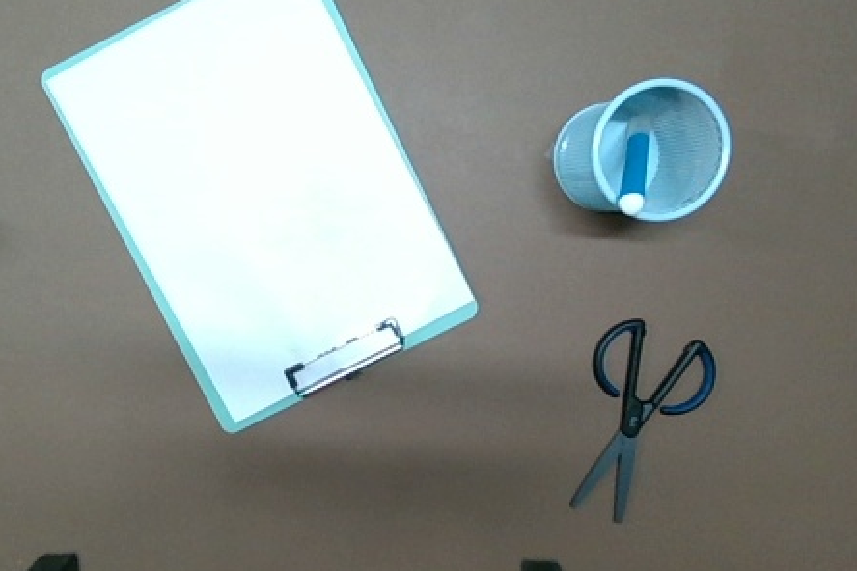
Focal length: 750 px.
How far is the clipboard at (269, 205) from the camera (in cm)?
56.2
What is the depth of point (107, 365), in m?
0.58
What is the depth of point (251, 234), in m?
0.57
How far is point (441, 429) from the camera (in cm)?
59.2
